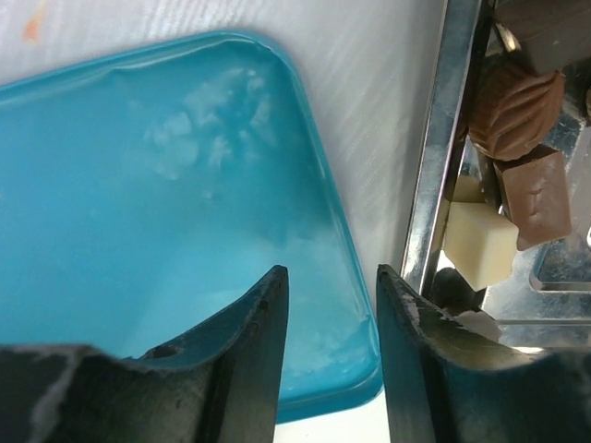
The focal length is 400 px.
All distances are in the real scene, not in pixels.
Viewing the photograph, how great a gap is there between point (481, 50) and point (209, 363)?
12.1 centimetres

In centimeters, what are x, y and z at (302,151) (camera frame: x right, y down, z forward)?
(0.3, -2.5, 14.7)

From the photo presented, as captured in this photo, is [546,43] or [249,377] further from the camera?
[546,43]

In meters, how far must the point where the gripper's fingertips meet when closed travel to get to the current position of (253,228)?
0.037

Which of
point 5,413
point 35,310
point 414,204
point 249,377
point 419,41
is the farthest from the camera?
point 35,310

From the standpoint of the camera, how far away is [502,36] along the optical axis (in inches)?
4.60

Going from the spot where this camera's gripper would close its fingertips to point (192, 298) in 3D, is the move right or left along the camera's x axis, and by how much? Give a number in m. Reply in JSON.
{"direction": "left", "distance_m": 0.058}

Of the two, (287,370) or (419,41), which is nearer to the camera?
(419,41)

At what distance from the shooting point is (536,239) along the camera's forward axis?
0.143m

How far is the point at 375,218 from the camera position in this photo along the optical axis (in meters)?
0.161

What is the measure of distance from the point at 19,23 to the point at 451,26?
133 mm

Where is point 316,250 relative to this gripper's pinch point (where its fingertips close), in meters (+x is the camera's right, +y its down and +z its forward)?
(-0.004, -0.007, 0.020)

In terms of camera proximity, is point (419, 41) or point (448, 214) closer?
point (419, 41)

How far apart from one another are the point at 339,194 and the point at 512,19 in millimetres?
81

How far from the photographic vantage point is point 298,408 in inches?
8.51

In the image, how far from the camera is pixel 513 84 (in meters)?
0.119

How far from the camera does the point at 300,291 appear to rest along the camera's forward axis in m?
0.178

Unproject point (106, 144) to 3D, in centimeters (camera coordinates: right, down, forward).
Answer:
(-6.6, -2.7, 14.7)

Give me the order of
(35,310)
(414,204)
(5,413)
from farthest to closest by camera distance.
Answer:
1. (35,310)
2. (414,204)
3. (5,413)

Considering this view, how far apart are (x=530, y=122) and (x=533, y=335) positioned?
0.393 ft

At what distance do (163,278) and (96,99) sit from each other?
0.247 feet

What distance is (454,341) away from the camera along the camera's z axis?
0.248 feet

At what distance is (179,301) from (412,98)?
13.0 cm

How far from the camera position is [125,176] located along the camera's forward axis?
153mm

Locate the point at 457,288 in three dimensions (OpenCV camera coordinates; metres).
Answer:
(0.072, 0.030, 0.171)

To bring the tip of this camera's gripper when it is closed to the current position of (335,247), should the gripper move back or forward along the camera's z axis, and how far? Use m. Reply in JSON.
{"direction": "forward", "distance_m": 0.020}

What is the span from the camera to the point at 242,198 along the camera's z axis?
0.157m
